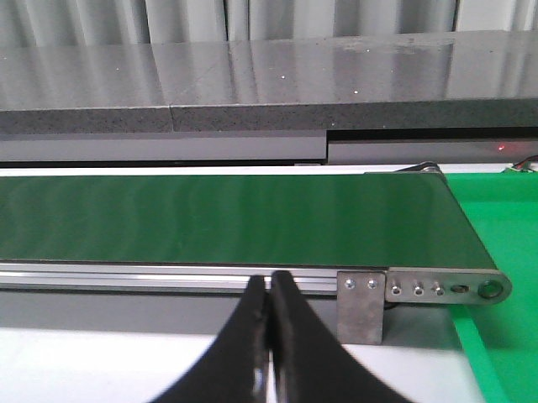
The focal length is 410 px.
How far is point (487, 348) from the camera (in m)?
0.30
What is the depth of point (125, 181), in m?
0.44
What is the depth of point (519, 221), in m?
0.45
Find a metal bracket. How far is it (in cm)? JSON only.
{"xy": [359, 287], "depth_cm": 29.4}
